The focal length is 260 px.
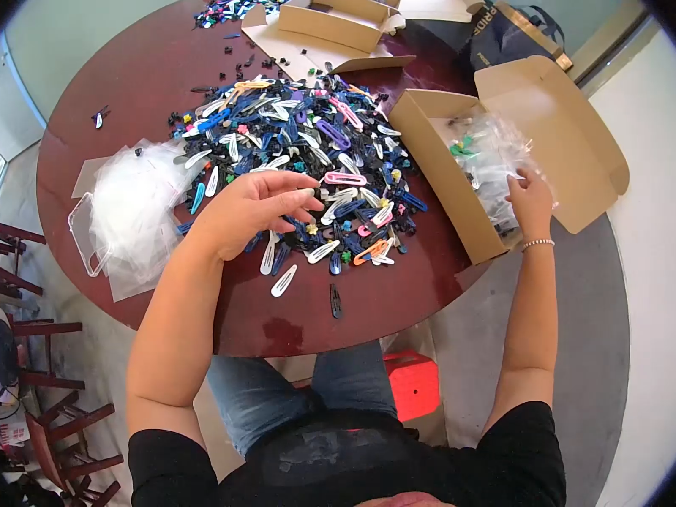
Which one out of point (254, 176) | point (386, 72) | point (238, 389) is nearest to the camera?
point (254, 176)

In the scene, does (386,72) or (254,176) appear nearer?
(254,176)

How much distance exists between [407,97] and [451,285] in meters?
0.33

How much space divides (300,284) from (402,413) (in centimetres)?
98.7

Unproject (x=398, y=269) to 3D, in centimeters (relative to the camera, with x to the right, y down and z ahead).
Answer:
(8.9, 2.3, 37.9)

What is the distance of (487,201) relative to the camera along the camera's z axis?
16.84 inches

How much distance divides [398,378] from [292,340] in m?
0.73

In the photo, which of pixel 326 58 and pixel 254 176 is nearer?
pixel 254 176

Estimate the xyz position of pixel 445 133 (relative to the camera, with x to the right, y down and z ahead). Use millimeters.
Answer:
(245, -273, 513)

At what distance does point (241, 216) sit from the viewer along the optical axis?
220 millimetres

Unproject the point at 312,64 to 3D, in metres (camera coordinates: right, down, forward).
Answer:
(-0.056, -0.421, 0.467)

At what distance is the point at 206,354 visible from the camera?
254 mm

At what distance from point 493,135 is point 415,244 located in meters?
0.33

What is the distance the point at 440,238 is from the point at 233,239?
339 millimetres

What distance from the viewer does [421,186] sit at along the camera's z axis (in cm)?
43.1

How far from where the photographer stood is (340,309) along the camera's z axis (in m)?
0.33

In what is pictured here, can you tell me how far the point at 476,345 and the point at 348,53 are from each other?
1138mm

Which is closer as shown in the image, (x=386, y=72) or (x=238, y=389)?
(x=238, y=389)

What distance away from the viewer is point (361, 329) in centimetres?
33.2

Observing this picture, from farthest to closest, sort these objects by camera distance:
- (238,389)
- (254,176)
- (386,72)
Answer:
(386,72) > (238,389) > (254,176)

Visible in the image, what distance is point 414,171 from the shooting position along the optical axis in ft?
1.41

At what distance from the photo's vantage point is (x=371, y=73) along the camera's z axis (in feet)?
1.90

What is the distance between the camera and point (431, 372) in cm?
92.1
